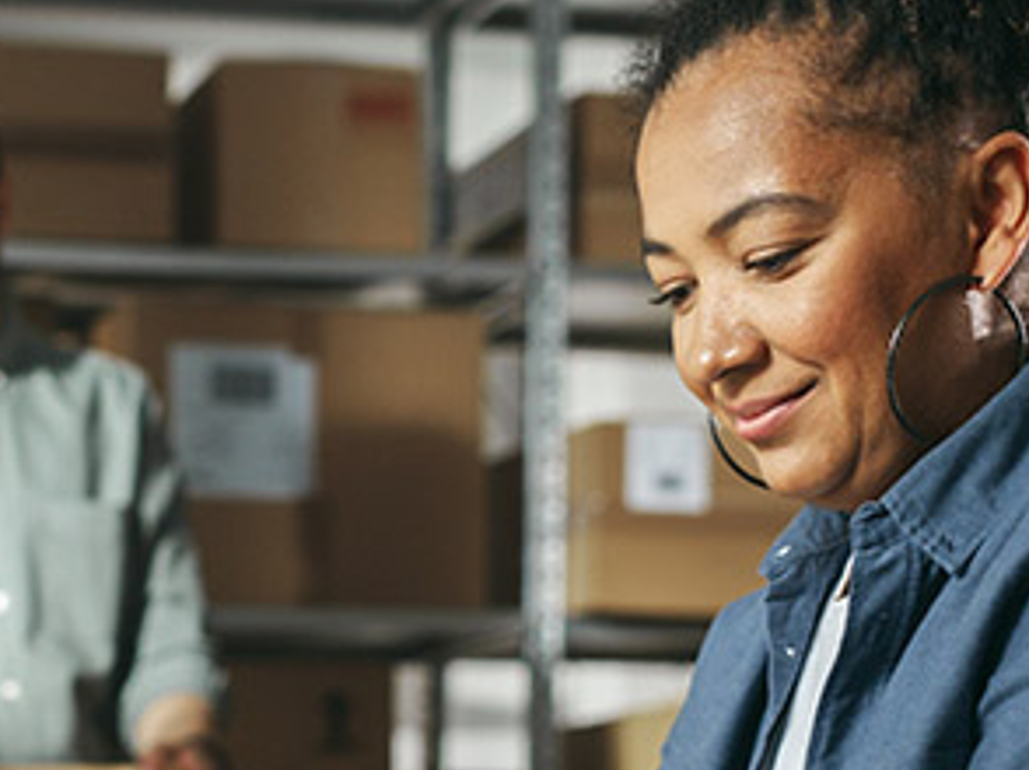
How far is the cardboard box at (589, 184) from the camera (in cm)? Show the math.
Endpoints: (452, 187), (635, 187)
Actual size ≈ 25.0 cm
Apparent size = 635 − 452 = 183 px
Focal length ≈ 2600 px
Depth = focal length × actual size / apparent size = 2600 × 25.0 / 183 = 355.2 cm
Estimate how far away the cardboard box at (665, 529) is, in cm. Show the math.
Endpoints: (568, 516), (792, 516)
Actual size ≈ 30.4 cm
Apparent size = 792 − 568 = 224 px
Depth = focal length × actual size / apparent size = 2600 × 30.4 / 224 = 352.9 cm
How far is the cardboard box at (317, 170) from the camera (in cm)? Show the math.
Endpoints: (175, 157), (425, 157)
Actual size ≈ 33.6 cm
Apparent size = 425 − 175 = 250 px
Depth = focal length × actual size / apparent size = 2600 × 33.6 / 250 = 349.4 cm
